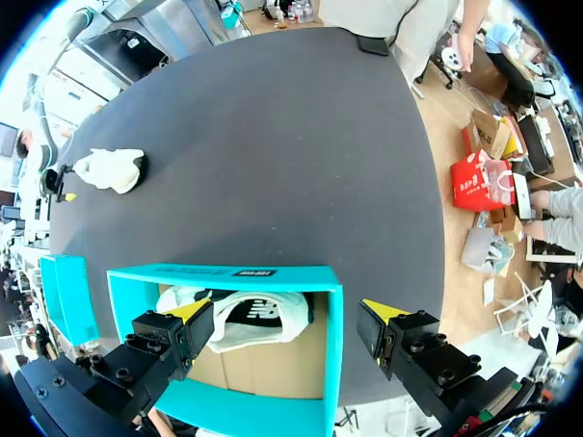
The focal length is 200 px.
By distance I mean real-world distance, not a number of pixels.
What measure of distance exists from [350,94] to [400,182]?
0.689ft

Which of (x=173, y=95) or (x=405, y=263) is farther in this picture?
(x=173, y=95)

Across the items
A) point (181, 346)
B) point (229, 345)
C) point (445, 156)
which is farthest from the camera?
point (445, 156)

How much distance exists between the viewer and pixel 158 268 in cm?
30.8

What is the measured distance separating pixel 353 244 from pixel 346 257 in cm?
2.5

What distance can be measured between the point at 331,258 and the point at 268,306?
0.429 feet

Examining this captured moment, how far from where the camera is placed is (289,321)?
22.1 cm

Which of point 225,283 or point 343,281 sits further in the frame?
point 343,281

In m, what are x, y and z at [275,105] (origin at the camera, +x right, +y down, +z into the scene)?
(-0.033, -0.235, 0.376)

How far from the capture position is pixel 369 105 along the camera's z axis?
1.160ft

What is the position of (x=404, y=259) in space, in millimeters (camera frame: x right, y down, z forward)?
(201, 71, 318)

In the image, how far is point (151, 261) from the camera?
1.223ft

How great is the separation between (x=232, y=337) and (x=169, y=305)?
126mm

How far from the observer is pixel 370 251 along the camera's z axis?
32.7 centimetres

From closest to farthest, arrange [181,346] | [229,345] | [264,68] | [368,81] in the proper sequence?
[181,346] → [229,345] → [368,81] → [264,68]

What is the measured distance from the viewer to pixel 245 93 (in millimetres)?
388

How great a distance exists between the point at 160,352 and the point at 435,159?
57.87 inches

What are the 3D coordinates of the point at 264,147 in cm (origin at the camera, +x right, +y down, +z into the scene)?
(-5.0, -13.4, 36.7)

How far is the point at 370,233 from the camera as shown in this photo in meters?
0.33

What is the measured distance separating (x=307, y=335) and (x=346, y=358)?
0.311 ft

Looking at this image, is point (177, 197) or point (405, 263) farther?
point (177, 197)

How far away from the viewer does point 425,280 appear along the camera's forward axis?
308mm

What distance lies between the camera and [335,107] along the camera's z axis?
36.1cm
